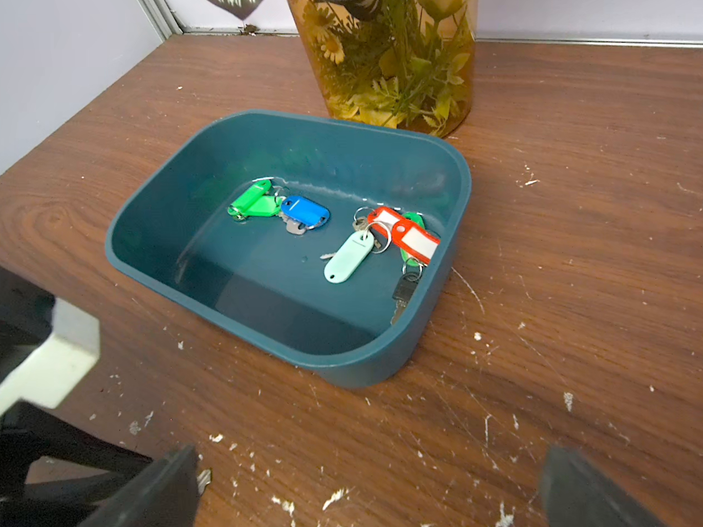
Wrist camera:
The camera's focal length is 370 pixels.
The orange-red key tag @ (410, 239) sits 11.3 in from the camera.
Looking at the surface at (364, 150) and the box @ (348, 368), what sits nearer the lens is the box @ (348, 368).
The surface at (348, 298) sits 11.1 in from the camera.
